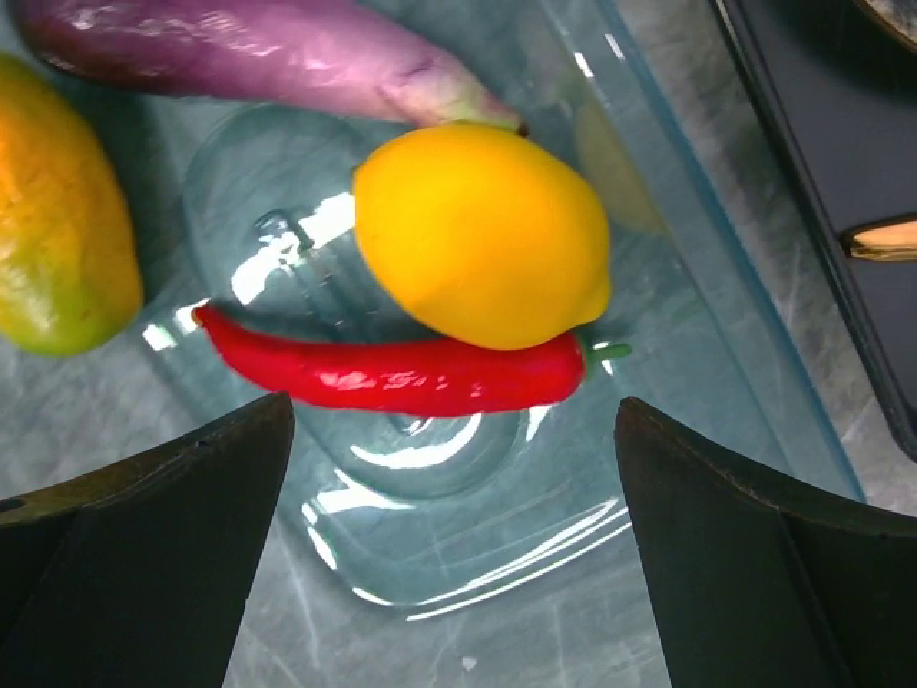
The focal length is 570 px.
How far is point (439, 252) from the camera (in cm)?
16.6
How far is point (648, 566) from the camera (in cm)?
12.2
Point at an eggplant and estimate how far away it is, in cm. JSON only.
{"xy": [333, 56], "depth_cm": 17.4}
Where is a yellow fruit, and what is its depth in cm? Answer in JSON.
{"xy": [482, 232], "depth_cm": 16.0}
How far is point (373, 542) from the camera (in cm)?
26.8
